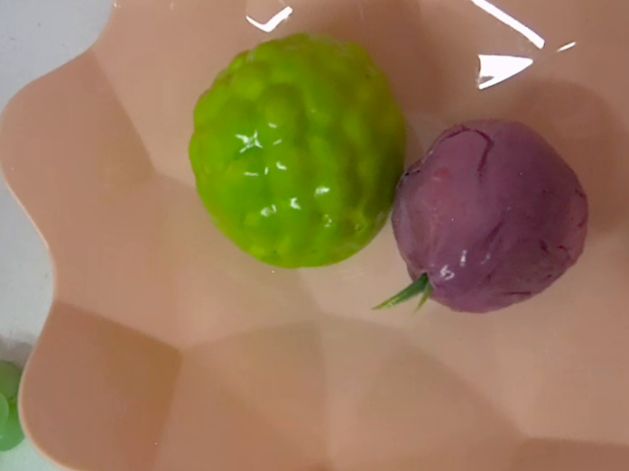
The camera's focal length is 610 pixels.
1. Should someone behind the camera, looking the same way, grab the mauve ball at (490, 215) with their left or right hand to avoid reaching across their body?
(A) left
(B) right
(B)
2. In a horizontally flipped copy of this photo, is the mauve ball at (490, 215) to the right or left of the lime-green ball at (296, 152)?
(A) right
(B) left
(B)
